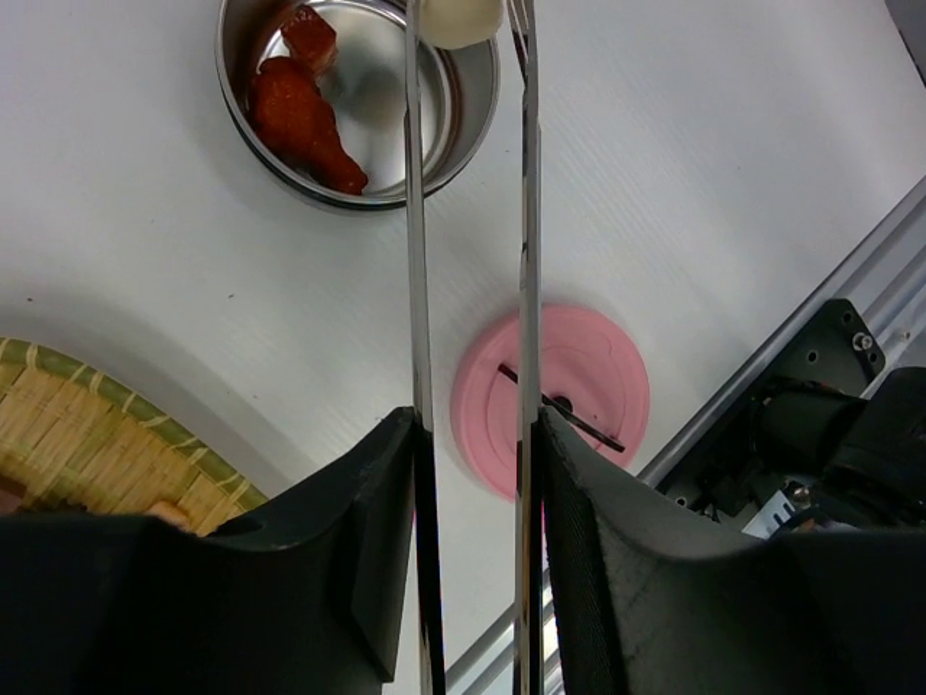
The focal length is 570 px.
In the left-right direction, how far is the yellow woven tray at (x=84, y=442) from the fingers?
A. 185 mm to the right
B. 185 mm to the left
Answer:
B
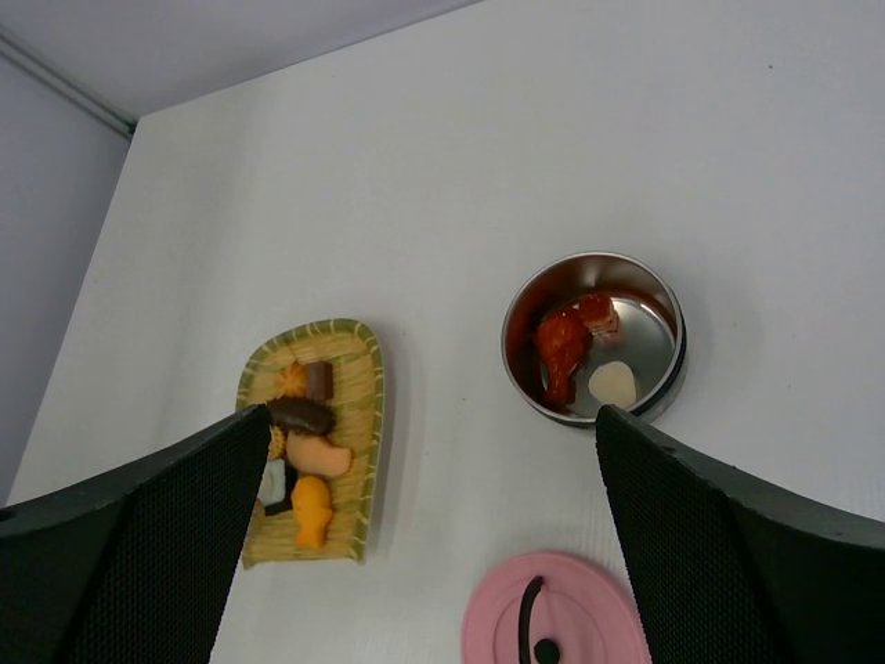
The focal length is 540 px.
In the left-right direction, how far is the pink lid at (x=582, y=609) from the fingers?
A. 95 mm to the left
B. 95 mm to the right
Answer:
B
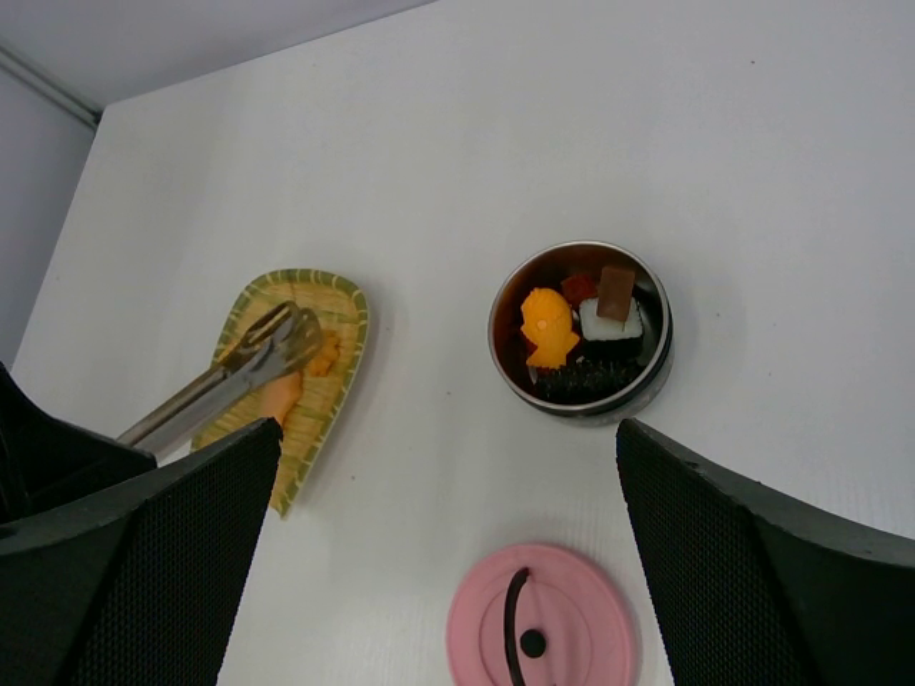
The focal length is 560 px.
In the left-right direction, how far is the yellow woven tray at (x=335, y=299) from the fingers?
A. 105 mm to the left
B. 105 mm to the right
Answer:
A
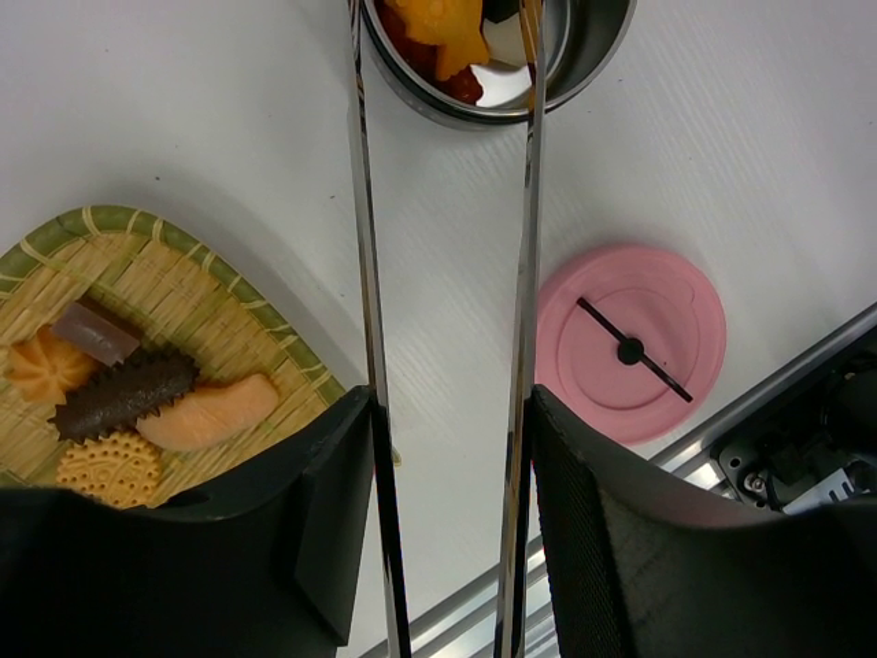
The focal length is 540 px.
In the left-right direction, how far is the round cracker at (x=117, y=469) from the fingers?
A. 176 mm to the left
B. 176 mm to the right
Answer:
A
